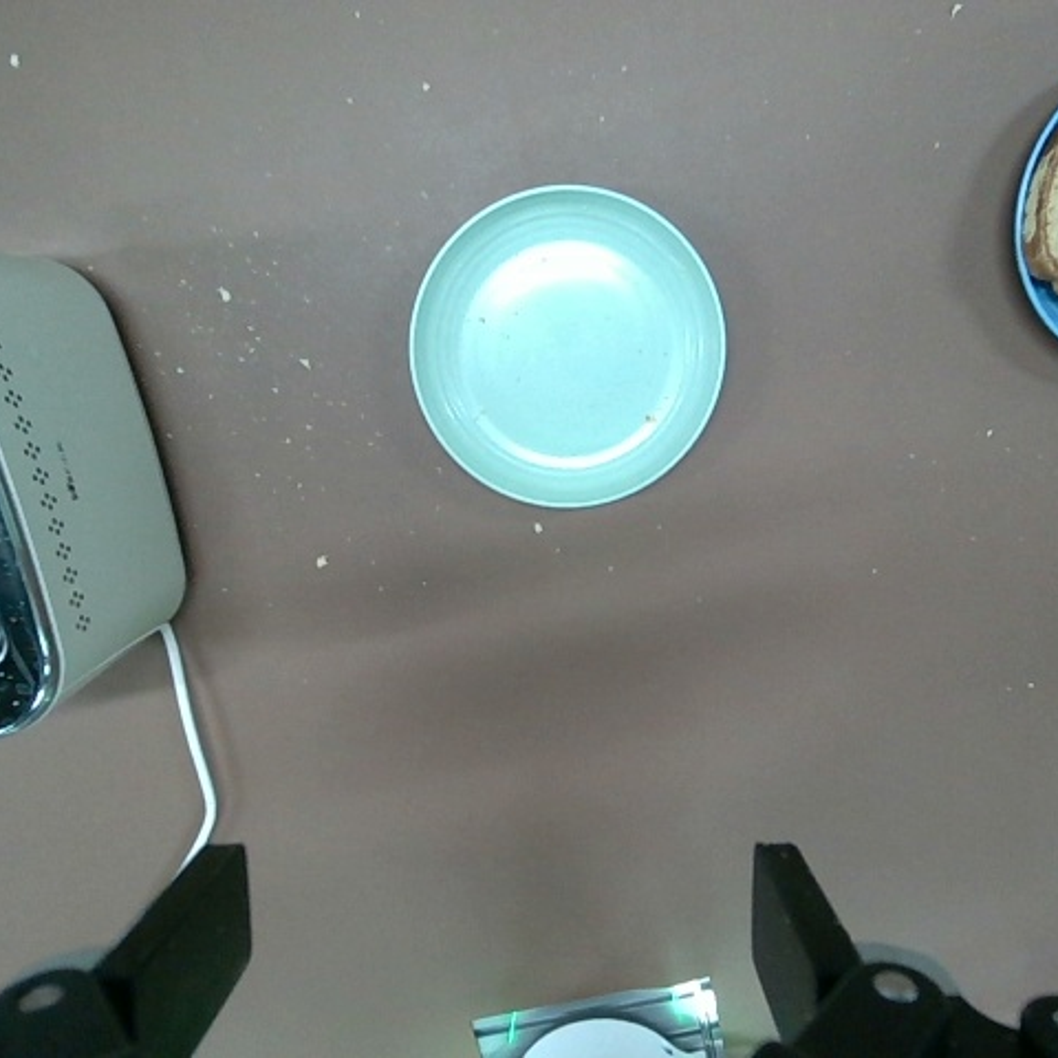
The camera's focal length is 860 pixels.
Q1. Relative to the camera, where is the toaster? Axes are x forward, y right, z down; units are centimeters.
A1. (40.2, -25.8, 0.9)

